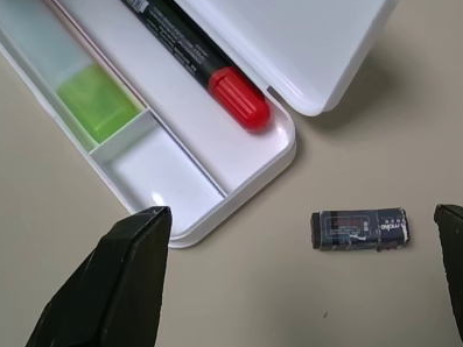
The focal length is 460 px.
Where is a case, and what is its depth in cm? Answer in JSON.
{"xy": [304, 15], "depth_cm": 19.6}
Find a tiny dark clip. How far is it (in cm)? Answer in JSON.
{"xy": [363, 229], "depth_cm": 20.2}
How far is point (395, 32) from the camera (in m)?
0.25
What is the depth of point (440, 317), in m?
0.20
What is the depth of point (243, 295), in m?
0.21
